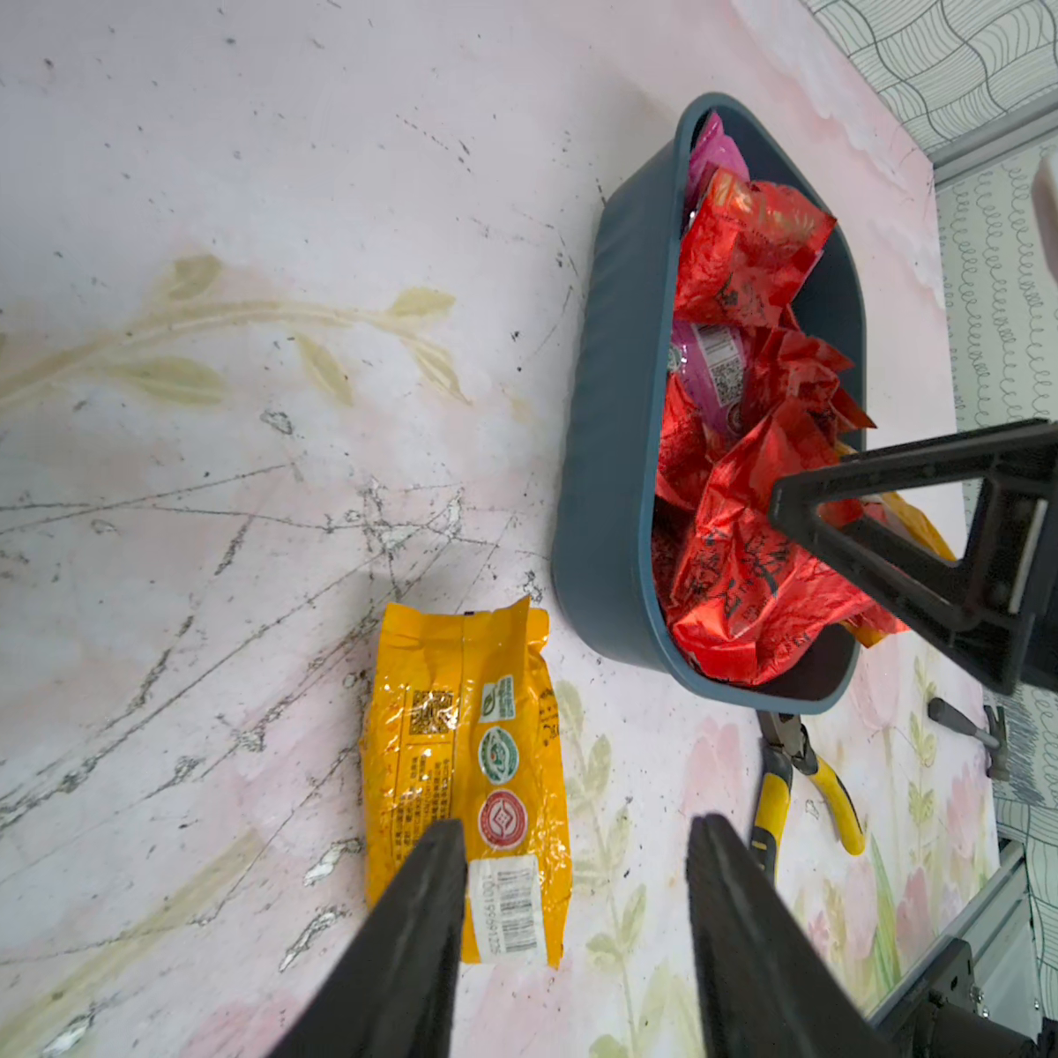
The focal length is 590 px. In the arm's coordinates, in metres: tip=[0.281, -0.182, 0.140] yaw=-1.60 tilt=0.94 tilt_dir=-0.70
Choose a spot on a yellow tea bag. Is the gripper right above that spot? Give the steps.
Yellow tea bag: pixel (467, 733)
Where the gripper would land: (322, 757)
Error right in the image ≈ 0.033 m
Error up in the image ≈ 0.007 m
Image right, in the arm's axes = (cos(yaw), sin(yaw)) = (cos(-1.60), sin(-1.60)) = (-0.029, -1.000)
Image up, in the arm's axes = (-sin(yaw), cos(yaw)) = (1.000, -0.029)
Move = error right · image right + error up · image up = 0.033 · (-0.029, -1.000) + 0.007 · (1.000, -0.029) = (0.006, -0.033) m
Goal = tip + move = (0.281, -0.182) + (0.006, -0.033) = (0.287, -0.215) m
Length of the move = √(0.006² + (-0.033)²) = 0.034 m
Lined up (within 0.02 m)? 0.034 ≥ 0.02, so no
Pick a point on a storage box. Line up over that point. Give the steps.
Storage box: pixel (613, 413)
Where the gripper would land: (322, 757)
Error right in the image ≈ 0.085 m
Error up in the image ≈ 0.116 m
Image right, in the arm's axes = (cos(yaw), sin(yaw)) = (cos(-1.60), sin(-1.60)) = (-0.029, -1.000)
Image up, in the arm's axes = (-sin(yaw), cos(yaw)) = (1.000, -0.029)
Move = error right · image right + error up · image up = 0.085 · (-0.029, -1.000) + 0.116 · (1.000, -0.029) = (0.114, -0.088) m
Goal = tip + move = (0.281, -0.182) + (0.114, -0.088) = (0.395, -0.270) m
Length of the move = √(0.114² + (-0.088)²) = 0.144 m
Lined up before the move (within 0.02 m)? 0.144 ≥ 0.02, so no
